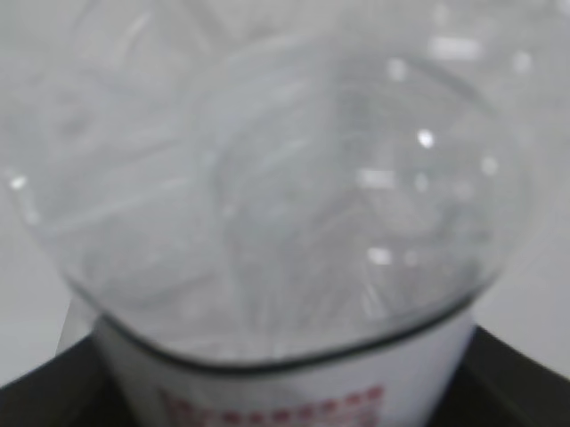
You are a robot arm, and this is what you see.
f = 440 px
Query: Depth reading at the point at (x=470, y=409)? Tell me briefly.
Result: Somewhere near 0.069 m.
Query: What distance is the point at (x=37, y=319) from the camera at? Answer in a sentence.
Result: The depth is 0.360 m.
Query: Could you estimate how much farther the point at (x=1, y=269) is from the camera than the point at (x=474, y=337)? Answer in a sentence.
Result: It's 0.240 m deeper.
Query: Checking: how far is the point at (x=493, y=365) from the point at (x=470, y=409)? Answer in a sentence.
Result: I get 0.010 m.
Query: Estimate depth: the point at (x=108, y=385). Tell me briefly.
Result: Somewhere near 0.069 m.
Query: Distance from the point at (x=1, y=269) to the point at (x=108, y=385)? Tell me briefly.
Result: Looks like 0.315 m.
